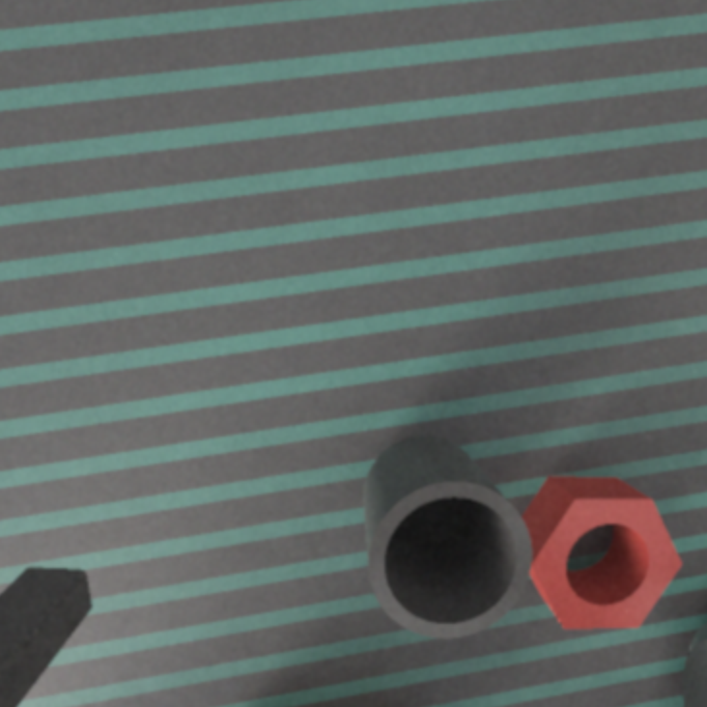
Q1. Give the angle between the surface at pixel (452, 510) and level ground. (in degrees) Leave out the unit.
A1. 0

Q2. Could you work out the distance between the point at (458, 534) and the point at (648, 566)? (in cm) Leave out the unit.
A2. 4

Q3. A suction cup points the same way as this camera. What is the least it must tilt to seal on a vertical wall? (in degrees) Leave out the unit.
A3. 85

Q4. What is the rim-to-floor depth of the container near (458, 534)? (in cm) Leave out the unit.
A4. 3

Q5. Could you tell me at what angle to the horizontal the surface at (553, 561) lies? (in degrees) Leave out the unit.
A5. 0

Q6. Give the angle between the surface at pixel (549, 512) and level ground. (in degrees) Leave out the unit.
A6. 90

